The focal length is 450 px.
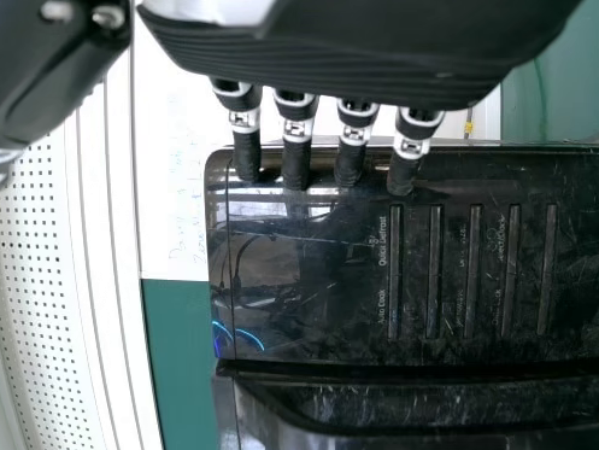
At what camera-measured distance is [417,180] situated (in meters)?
0.19

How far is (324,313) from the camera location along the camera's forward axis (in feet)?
0.69

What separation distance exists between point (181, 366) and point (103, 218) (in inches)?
10.88

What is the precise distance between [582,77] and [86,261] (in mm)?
737

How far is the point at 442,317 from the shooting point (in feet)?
0.65

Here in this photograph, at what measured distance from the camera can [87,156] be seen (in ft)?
2.27

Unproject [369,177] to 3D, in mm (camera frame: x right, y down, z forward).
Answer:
(31, -21, 195)

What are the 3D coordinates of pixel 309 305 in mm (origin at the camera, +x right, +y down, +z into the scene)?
(4, 38, 210)

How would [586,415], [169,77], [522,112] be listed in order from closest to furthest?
1. [586,415]
2. [522,112]
3. [169,77]

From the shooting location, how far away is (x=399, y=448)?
0.18m

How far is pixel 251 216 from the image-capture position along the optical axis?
20.5 centimetres

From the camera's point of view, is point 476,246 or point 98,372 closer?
point 476,246

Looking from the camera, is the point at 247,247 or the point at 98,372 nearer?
the point at 247,247

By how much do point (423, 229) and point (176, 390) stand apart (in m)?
0.68

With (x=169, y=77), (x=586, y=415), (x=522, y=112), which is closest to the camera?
(x=586, y=415)

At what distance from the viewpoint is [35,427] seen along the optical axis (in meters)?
0.78

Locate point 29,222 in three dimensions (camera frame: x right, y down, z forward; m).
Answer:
(-0.474, -0.001, 0.718)

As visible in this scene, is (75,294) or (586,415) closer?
(586,415)

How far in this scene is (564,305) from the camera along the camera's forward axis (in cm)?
18.3

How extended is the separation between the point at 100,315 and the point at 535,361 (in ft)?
2.32

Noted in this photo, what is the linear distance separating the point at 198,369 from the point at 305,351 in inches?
22.74

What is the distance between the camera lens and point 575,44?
323 mm

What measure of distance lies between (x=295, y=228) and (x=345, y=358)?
2.66 inches
